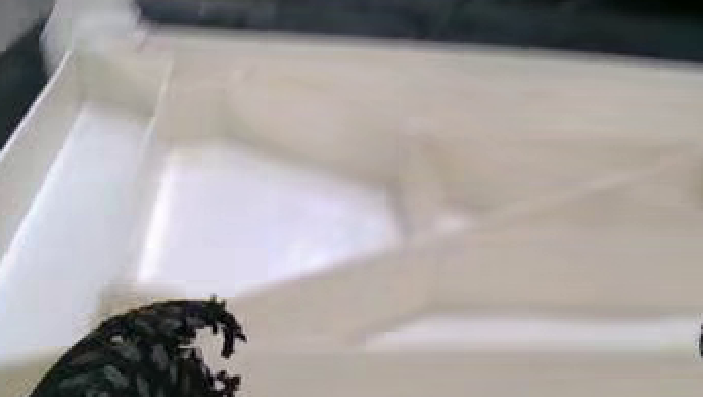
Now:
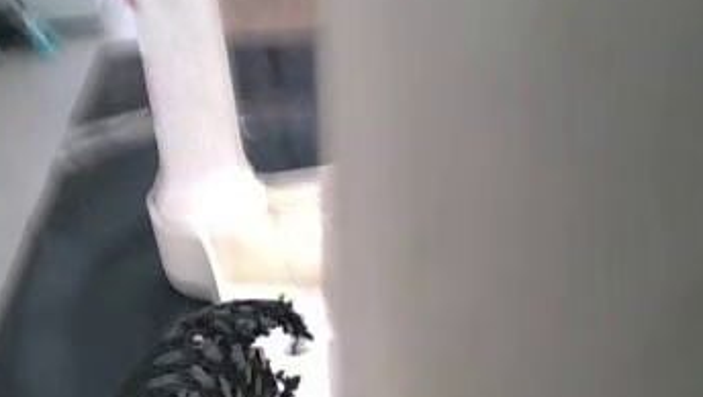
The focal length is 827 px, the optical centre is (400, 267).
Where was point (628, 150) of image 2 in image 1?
out of view
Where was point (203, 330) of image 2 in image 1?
on the gripper
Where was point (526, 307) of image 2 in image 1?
out of view
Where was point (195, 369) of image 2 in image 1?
on the gripper
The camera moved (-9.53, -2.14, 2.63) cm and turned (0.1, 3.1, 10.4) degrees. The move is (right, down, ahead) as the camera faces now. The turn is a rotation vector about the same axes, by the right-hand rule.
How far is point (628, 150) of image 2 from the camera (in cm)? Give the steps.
Same point in image 1: out of view, so can't triangulate
Depth by eye ≈ 3.8 cm
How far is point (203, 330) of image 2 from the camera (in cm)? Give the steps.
Same point in image 1: it moves with the camera, so can't triangulate
Depth by eye ≈ 9.0 cm
